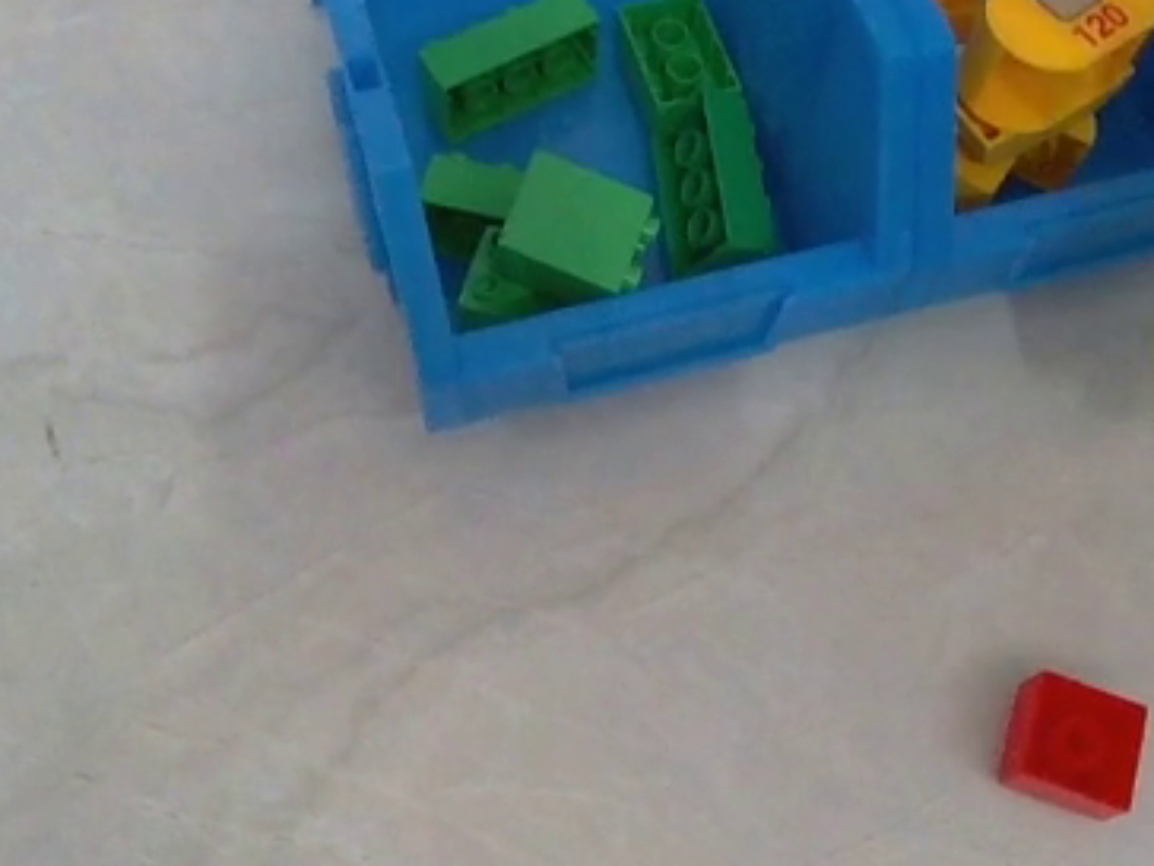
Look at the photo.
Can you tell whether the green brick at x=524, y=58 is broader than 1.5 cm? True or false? true
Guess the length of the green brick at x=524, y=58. 6.6 cm
